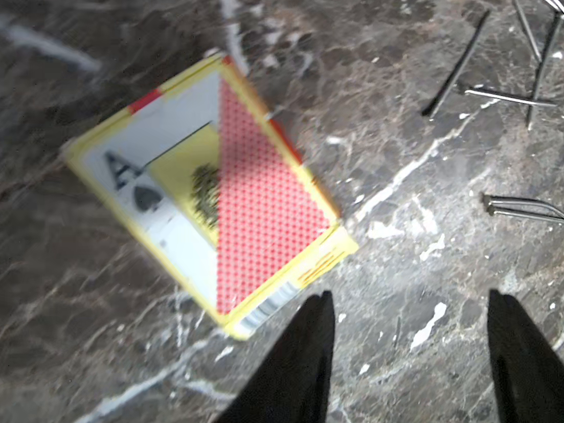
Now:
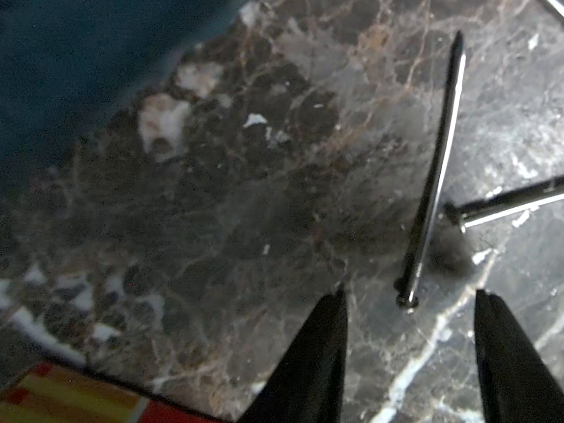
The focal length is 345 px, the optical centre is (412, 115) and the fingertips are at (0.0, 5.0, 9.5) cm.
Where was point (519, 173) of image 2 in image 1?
[491, 82]
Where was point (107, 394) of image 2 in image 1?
[253, 97]
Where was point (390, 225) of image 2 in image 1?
[433, 78]
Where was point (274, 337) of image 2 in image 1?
[354, 111]
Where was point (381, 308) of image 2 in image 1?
[411, 121]
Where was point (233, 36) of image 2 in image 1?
out of view
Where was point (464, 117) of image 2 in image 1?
[478, 44]
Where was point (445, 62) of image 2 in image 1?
[479, 18]
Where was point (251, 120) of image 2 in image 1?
out of view
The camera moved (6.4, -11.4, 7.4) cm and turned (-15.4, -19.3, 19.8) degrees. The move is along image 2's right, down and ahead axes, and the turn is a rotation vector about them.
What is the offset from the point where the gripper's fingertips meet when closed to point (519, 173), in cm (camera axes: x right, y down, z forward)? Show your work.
In image 1: (491, 82)
Lens distortion: small
Corrected for the turn = (491, 82) rotated by (15.4, 19.3, -19.8) degrees = (601, -83)
Shift in y = -83 - 173 = -256 px
Pixels from centre = -83 - 115 = -198 px
Depth = (focal length * move down - pixels from centre * move ahead) / shift = (345 * (-11.4) - (-198) * 7.4) / (-256) = (-3933 - (-1465.2)) / (-256) = -2467.8 / (-256) = 9.6 cm
Right of the camera = (x - centre x) * depth / focal length = (519 - 412) * 9.6 / 345 = 3.0 cm
Down from the camera = (y - centre y) * depth / focal length = (173 - 115) * 9.6 / 345 = 1.6 cm
From the fingertips = (right, down, depth) - fingertips = (3.0, 1.6, 9.6) - (0.0, 5.0, 9.5) = (3.0, -3.4, 0.1) cm
Would closing now pinch that exact spot? no
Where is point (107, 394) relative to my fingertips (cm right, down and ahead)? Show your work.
In image 1: (253, 97)
Lens distortion: small
Corrected for the turn = (253, 97) rotated by (15.4, 19.3, -19.8) degrees = (362, 41)
Shift in y = 41 - 394 = -353 px
Pixels from centre = 41 - 115 = -74 px
Depth = (focal length * move down - pixels from centre * move ahead) / shift = (345 * (-11.4) - (-74) * 7.4) / (-353) = (-3933 - (-547.6)) / (-353) = -3385.4 / (-353) = 9.6 cm
Right of the camera ~ -8.5 cm
Down from the camera ~ 7.3 cm
From the fingertips = (right, down, depth) - fingertips = (-8.5, 7.3, 9.6) - (0.0, 5.0, 9.5) = (-8.5, 2.3, 0.1) cm
Would closing now pinch that exact spot? no
